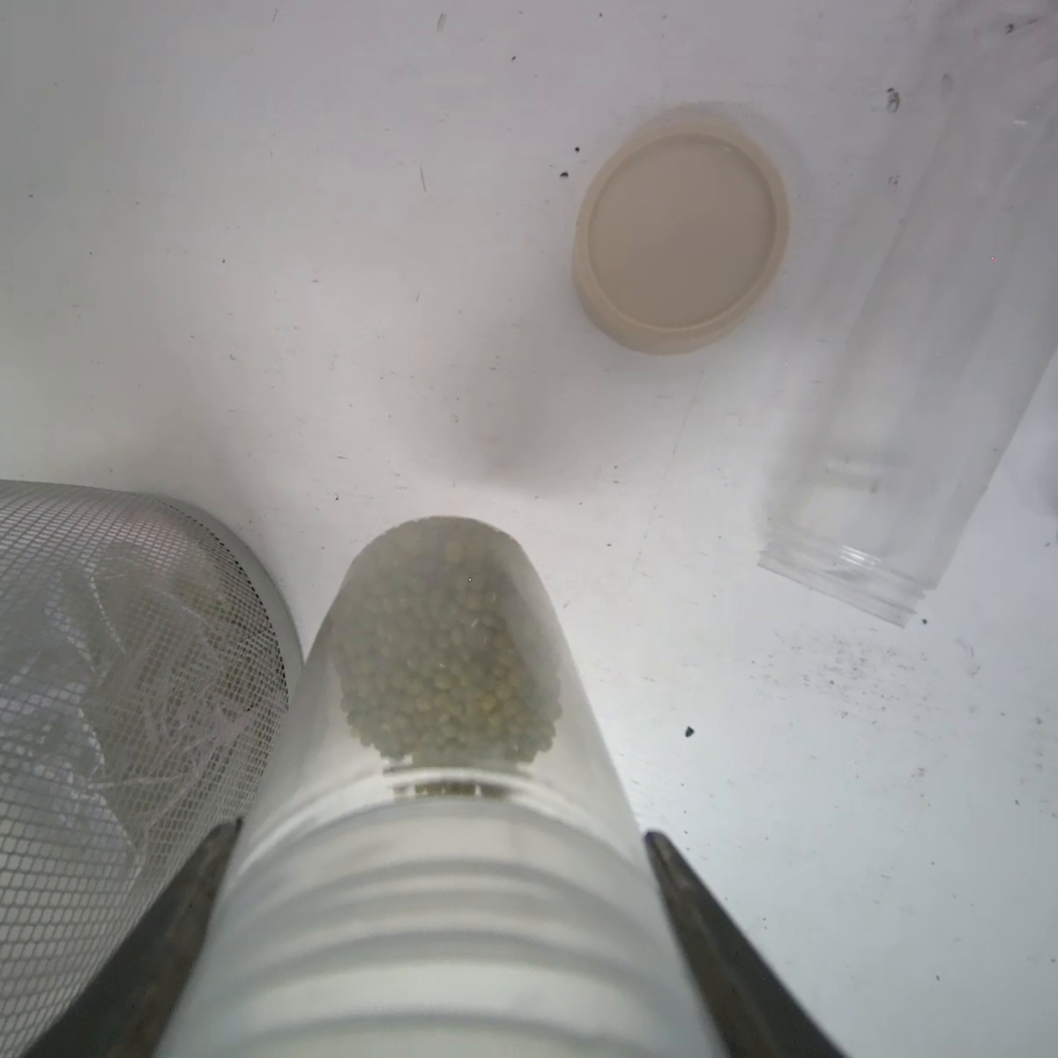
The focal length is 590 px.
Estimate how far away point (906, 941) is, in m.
0.24
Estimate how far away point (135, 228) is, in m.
0.30
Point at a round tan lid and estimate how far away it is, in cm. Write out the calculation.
Position in the image: (685, 207)
Opposite edges: (598, 175), (758, 297)
Apparent size = sqrt((758 - 598)^2 + (297 - 175)^2) = 201 px
Actual size: about 8.0 cm
Distance = focal length * actual size / apparent size = 590 * 8.0 / 201 = 23.5 cm
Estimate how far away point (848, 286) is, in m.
0.23
